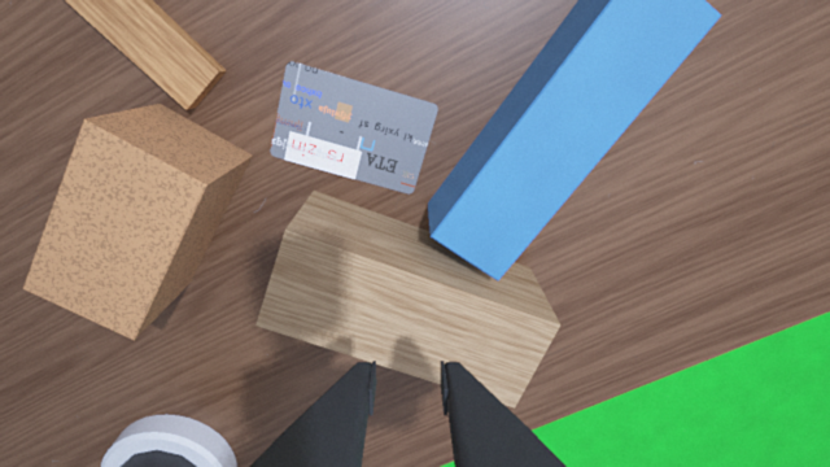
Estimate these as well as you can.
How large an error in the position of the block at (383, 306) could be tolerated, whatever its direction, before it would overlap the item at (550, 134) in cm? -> 0.6 cm
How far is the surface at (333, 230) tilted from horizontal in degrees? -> 90 deg
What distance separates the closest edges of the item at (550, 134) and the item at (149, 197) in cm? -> 10.5 cm
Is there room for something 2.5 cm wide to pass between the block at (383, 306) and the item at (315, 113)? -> No
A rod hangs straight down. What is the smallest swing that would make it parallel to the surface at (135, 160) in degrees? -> 90 deg
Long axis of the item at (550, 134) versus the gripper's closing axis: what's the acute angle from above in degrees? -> 55 deg
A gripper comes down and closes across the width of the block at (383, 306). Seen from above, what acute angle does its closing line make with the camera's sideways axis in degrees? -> 69 deg
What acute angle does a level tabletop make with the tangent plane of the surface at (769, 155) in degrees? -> 0 deg
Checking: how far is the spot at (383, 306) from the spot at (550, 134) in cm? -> 11.3 cm
